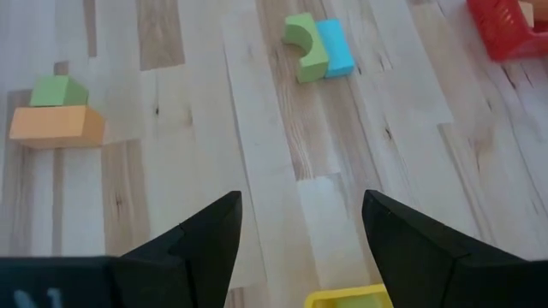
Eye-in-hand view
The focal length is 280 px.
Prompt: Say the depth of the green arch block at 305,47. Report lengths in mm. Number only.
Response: 297

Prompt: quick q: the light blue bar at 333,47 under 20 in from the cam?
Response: Yep.

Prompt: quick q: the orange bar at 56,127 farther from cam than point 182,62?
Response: Nope.

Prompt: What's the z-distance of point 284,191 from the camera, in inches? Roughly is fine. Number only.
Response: 10

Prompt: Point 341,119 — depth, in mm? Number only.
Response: 283

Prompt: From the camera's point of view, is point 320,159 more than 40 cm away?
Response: Nope.

